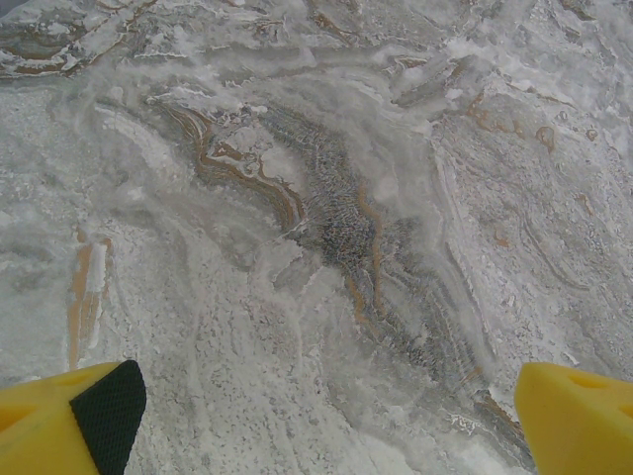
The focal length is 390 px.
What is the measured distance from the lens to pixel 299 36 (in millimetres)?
204

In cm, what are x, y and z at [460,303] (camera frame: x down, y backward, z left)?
(3.1, -18.6, -6.7)

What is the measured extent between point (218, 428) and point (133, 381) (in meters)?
0.072

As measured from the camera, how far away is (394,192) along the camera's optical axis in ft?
0.633

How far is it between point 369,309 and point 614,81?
0.749 feet

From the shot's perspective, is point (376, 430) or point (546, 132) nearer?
point (376, 430)

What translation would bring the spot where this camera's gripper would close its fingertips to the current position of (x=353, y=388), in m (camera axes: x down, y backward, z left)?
(0.029, -0.072, -0.012)

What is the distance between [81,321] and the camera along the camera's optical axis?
0.149 metres

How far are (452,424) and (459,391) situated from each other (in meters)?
0.014

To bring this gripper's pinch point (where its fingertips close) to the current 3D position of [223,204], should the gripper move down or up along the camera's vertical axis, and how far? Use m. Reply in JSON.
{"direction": "up", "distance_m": 0.050}

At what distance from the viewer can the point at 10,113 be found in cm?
16.2

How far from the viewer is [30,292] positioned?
0.147 meters

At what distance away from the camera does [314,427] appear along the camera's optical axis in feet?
0.516

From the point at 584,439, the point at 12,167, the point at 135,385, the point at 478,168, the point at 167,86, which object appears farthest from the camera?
the point at 478,168

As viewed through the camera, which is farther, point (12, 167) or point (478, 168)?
point (478, 168)

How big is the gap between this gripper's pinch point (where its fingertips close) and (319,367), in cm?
7.4

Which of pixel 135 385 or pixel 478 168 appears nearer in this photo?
pixel 135 385

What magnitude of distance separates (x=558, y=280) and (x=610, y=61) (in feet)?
0.534

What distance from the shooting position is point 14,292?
5.75 inches

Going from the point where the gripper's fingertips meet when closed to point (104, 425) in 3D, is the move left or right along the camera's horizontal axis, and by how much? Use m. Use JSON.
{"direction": "left", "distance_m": 0.046}

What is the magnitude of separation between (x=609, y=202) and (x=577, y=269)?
5.1 centimetres

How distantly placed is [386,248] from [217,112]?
0.103m

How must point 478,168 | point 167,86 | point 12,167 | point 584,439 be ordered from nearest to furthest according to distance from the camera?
1. point 584,439
2. point 12,167
3. point 167,86
4. point 478,168

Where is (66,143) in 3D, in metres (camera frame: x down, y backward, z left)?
(-0.040, -0.164, 0.109)

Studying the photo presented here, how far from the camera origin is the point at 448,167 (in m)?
0.204

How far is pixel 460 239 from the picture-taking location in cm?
19.5

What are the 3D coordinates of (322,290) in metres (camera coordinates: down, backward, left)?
(0.023, -0.173, -0.001)
